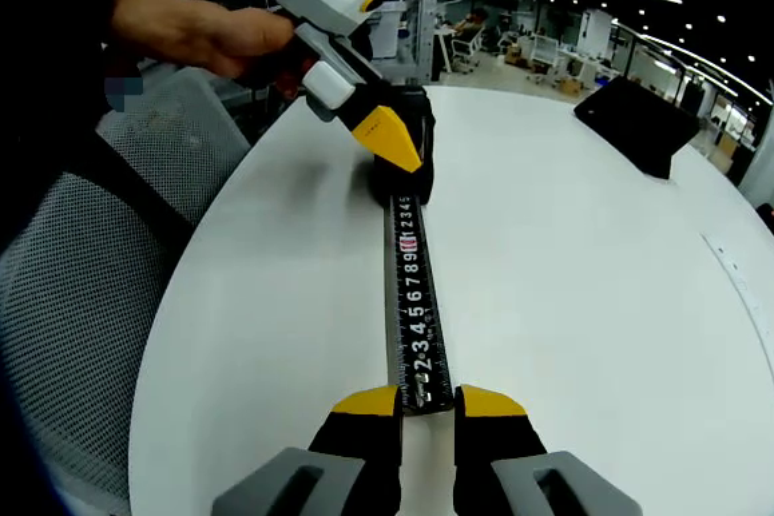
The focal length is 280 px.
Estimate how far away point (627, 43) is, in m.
3.178
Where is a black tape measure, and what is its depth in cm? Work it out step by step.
Position in the image: (416, 324)
Edge pixels: (389, 308), (435, 300)
Span in pixels = √((435 - 389)² + (308 - 300)²) = 47 px
Actual span ≈ 2.6 cm
Distance = focal length · actual span / span in pixels = 280 · 2.6 / 47 = 15.5 cm
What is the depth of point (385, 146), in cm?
18.2
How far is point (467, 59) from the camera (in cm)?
382.2
